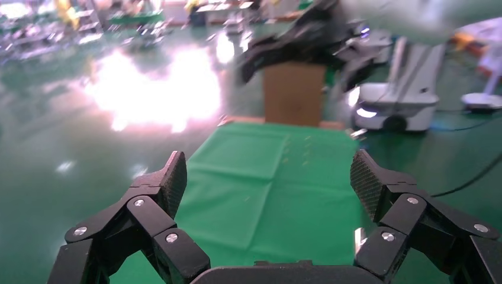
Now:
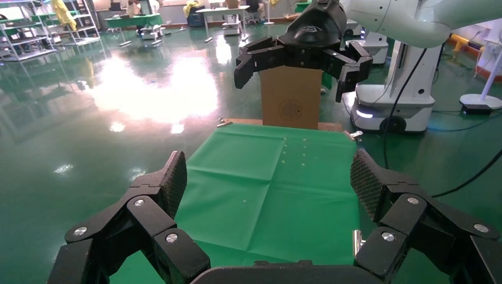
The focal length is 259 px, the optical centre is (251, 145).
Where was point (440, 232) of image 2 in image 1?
on the gripper
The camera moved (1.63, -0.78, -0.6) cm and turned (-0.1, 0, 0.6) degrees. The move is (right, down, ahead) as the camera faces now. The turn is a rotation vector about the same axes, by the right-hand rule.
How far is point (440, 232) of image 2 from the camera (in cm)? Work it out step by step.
Match in image 1: it moves with the camera, so can't triangulate
Depth by eye ≈ 9.4 cm
